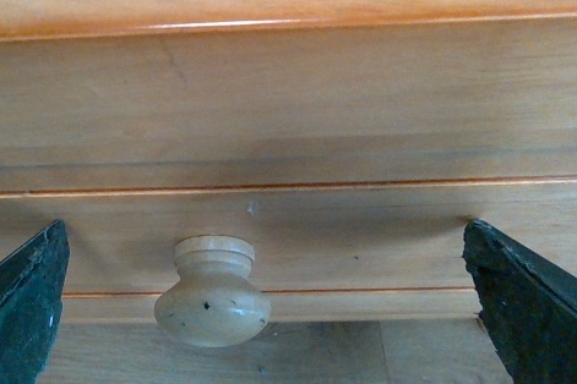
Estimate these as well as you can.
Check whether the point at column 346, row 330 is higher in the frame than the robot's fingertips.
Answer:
no
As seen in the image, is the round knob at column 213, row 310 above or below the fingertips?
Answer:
below
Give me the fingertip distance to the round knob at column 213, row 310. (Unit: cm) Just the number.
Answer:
1.8
